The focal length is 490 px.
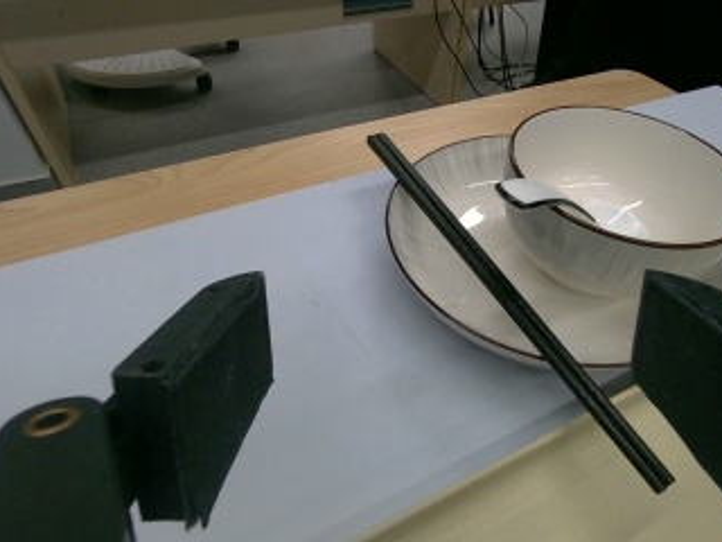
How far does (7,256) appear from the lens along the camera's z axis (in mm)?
318

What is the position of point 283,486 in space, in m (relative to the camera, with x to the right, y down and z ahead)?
(-0.030, 0.085, 0.195)

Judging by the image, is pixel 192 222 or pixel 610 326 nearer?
pixel 610 326

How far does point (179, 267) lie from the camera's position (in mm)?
281

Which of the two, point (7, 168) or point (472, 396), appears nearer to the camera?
point (472, 396)

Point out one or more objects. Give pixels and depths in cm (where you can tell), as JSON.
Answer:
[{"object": "black chopsticks", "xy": [515, 306], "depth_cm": 21.0}, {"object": "beige tray", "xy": [556, 484], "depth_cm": 18.8}, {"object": "white plate", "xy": [432, 242]}, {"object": "white spoon", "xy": [538, 195], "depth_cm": 18.5}]

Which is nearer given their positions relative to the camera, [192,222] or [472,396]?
[472,396]

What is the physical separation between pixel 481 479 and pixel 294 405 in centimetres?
8.6

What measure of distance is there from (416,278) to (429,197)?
0.043 metres

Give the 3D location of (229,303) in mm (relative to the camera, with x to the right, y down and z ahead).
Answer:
(-22, 5, 84)

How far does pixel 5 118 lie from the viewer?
114.1 centimetres

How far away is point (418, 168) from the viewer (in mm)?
294

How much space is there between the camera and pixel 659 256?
18.8 cm

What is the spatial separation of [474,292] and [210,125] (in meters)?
1.479

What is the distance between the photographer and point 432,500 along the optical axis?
176mm

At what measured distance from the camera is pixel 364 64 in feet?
6.129

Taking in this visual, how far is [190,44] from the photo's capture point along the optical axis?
3.960 ft
